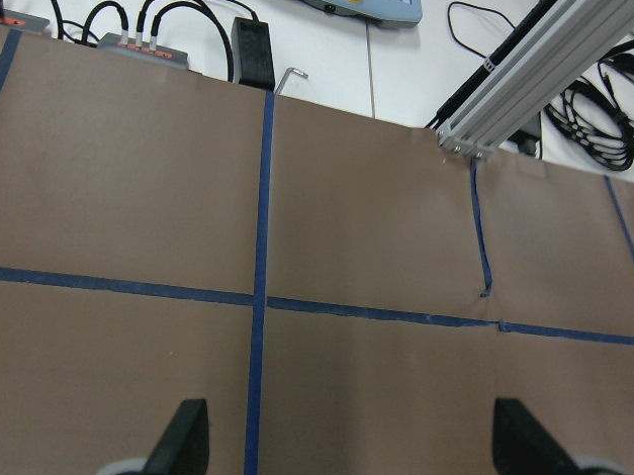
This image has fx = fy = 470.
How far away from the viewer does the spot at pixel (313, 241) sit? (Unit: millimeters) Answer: 446 millimetres.
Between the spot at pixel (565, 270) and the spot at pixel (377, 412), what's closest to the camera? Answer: The spot at pixel (377, 412).
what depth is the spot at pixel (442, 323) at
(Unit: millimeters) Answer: 458 millimetres.
